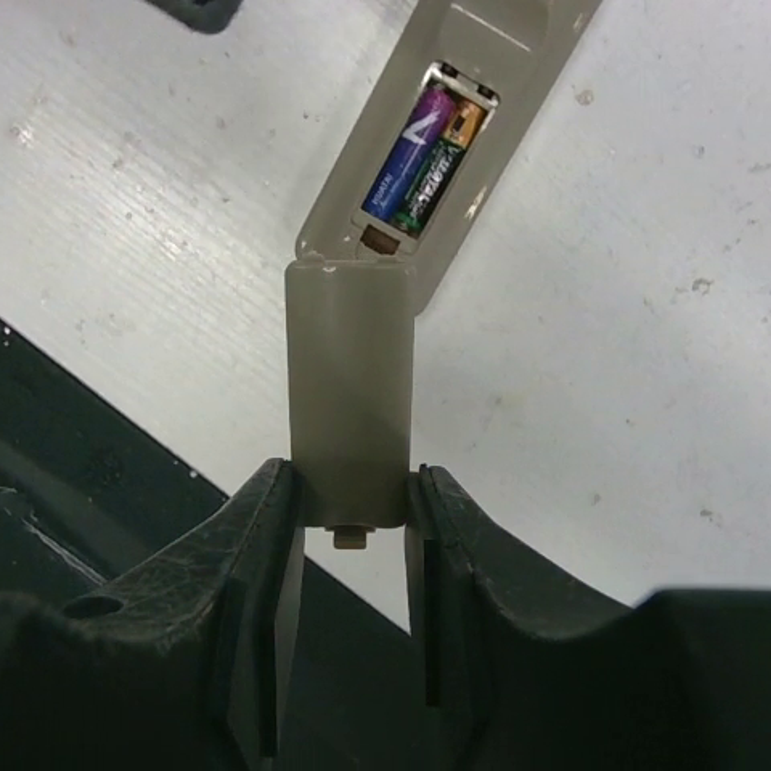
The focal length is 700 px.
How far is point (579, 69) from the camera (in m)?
0.229
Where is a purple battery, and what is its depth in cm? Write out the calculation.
Position in the image: (436, 105)
Opposite edges: (372, 215), (445, 92)
Size in the image = √((445 − 372)² + (215 − 92)²) = 143 px
True size ≈ 4.3 cm
Distance = focal length × true size ÷ size in the image = 700 × 4.3 ÷ 143 = 21.0 cm
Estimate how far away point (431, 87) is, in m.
0.213
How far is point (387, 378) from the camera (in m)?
0.132
